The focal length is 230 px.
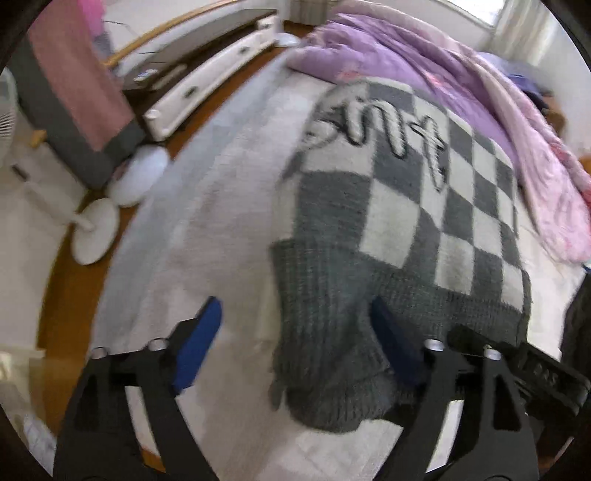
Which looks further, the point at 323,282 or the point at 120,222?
the point at 120,222

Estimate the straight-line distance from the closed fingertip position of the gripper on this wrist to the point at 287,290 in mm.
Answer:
14

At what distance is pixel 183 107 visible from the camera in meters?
0.960

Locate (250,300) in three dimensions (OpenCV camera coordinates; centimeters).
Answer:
(-6.0, 8.3, 29.0)

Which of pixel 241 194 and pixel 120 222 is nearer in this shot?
pixel 241 194

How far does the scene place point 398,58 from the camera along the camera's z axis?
0.461 metres

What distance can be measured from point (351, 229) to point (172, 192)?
0.333m

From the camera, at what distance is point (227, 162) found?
0.370 metres

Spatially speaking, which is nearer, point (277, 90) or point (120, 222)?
point (277, 90)

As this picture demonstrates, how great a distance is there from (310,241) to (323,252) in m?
0.010

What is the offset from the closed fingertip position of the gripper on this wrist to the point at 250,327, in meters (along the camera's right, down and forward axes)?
(-0.060, 0.084, 0.150)

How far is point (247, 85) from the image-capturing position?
0.471 m

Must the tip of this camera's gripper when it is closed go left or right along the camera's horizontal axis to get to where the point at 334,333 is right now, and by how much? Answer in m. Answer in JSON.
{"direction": "right", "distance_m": 0.021}

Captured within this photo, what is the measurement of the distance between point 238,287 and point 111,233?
3.191 feet

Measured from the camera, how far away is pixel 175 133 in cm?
104.6

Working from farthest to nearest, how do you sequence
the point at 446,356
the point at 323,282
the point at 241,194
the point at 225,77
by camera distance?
the point at 225,77, the point at 241,194, the point at 323,282, the point at 446,356

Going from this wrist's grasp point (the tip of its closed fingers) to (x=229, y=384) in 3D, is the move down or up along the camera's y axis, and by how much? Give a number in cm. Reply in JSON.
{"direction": "down", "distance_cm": 16.9}

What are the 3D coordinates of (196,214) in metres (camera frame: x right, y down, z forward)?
(-0.155, -0.036, 0.330)

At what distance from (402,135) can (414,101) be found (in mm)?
60

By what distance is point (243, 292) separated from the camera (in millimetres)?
292

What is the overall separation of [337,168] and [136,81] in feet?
3.691

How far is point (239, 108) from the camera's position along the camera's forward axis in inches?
17.06

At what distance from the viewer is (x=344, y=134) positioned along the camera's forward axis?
0.150 meters

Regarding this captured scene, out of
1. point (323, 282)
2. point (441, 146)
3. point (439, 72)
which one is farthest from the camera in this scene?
point (439, 72)

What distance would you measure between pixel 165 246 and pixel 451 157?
38.7cm

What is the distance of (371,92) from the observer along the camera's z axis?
0.536 ft

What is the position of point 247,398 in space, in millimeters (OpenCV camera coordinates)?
(-67, 224, 253)
